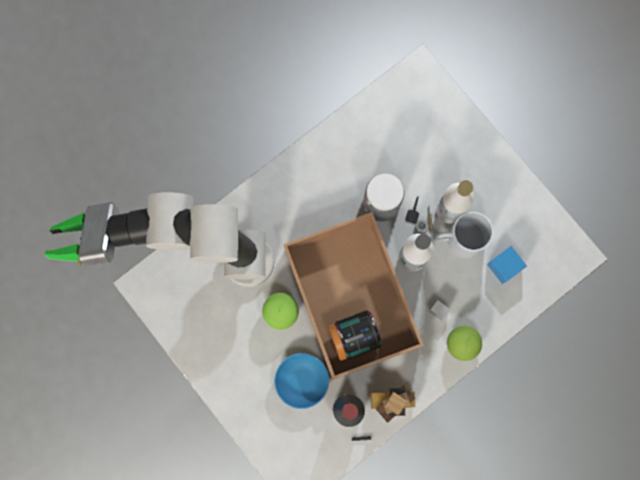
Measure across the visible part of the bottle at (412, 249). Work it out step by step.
Actual size ≈ 5.6 cm
Edge pixels: (404, 244), (427, 259)
Size in the image = sqrt((427 - 404)^2 + (259 - 244)^2) = 27 px
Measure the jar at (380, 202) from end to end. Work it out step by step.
Actual size ≈ 10.0 cm
Edge pixels: (374, 217), (392, 175)
Size in the image = sqrt((392 - 374)^2 + (217 - 175)^2) = 46 px
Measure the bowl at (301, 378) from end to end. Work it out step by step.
Actual size ≈ 11.5 cm
Edge pixels: (301, 353), (301, 408)
Size in the image = 408 - 353 = 55 px
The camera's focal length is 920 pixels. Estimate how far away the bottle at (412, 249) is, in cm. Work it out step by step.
Depth = focal length * actual size / size in the image = 920 * 5.6 / 27 = 190.8 cm
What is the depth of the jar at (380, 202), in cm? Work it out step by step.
Depth = focal length * actual size / size in the image = 920 * 10.0 / 46 = 200.0 cm
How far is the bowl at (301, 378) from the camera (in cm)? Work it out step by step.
Depth = focal length * actual size / size in the image = 920 * 11.5 / 55 = 192.4 cm
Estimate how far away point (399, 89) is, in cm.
207.3
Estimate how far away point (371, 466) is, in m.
2.792
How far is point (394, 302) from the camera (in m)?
1.994
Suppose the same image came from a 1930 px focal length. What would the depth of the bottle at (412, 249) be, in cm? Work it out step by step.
Depth = focal length * actual size / size in the image = 1930 * 5.6 / 27 = 400.3 cm
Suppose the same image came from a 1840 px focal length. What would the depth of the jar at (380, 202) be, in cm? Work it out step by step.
Depth = focal length * actual size / size in the image = 1840 * 10.0 / 46 = 400.0 cm
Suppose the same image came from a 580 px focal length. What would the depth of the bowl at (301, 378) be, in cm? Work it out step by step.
Depth = focal length * actual size / size in the image = 580 * 11.5 / 55 = 121.3 cm
